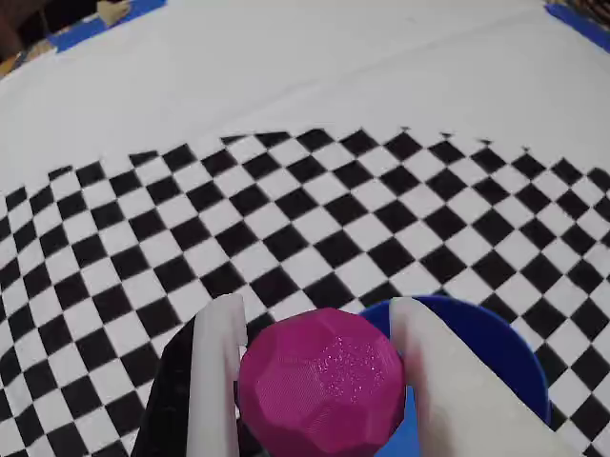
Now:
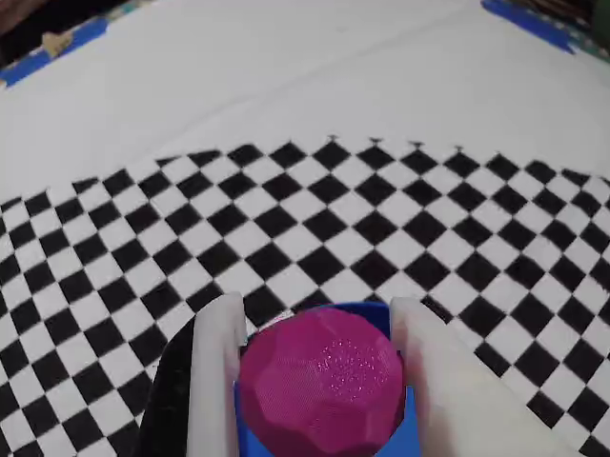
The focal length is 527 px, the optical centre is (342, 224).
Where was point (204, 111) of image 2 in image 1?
[271, 92]
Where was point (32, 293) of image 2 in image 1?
[81, 267]
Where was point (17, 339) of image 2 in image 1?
[60, 314]
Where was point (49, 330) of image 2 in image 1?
[95, 306]
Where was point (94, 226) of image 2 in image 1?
[152, 200]
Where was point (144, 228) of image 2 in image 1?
[206, 206]
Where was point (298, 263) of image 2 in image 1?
[368, 253]
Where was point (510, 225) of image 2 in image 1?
[572, 229]
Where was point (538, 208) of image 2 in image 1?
[598, 215]
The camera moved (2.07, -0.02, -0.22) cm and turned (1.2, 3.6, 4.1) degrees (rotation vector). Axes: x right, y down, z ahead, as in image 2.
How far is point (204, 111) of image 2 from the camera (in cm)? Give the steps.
Match in image 1: (271, 92)
Lens distortion: too large to triangulate
Estimated depth ≈ 36.1 cm
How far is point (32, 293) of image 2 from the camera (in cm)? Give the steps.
Match in image 1: (81, 267)
Lens distortion: too large to triangulate
Estimated depth ≈ 25.4 cm
